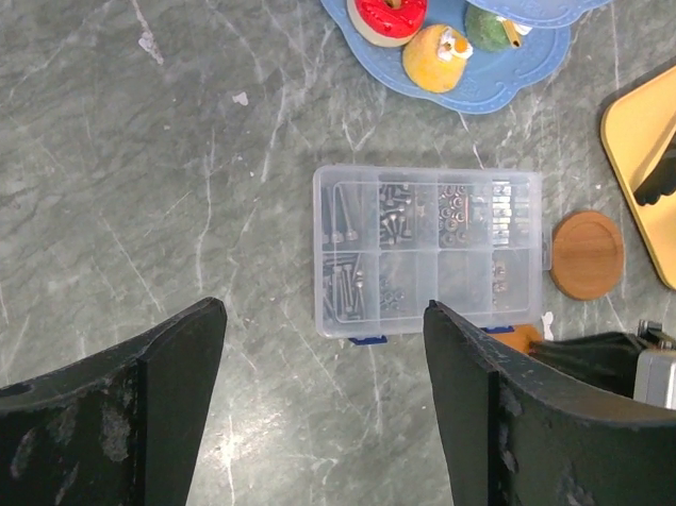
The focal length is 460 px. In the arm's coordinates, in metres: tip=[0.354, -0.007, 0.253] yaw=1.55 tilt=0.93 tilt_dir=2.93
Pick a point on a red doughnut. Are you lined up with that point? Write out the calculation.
Red doughnut: at (386, 16)
Where the gripper would land if lowered vertically: (262, 279)
Error right in the picture ≈ 0.093 m
Error up in the picture ≈ 0.215 m
Picture right, in the arm's axes = (cos(yaw), sin(yaw)) = (cos(1.55), sin(1.55)) = (0.021, 1.000)
Picture up, in the arm's axes = (-sin(yaw), cos(yaw)) = (-1.000, 0.021)
Move = error right × picture right + error up × picture up = 0.093 × (0.021, 1.000) + 0.215 × (-1.000, 0.021) = (-0.213, 0.098) m
Goal = tip + move = (0.354, -0.007) + (-0.213, 0.098) = (0.141, 0.091) m
Distance to move = √((-0.213)² + 0.098²) = 0.234 m
Lined up (within 0.02 m)? 0.234 ≥ 0.02, so no
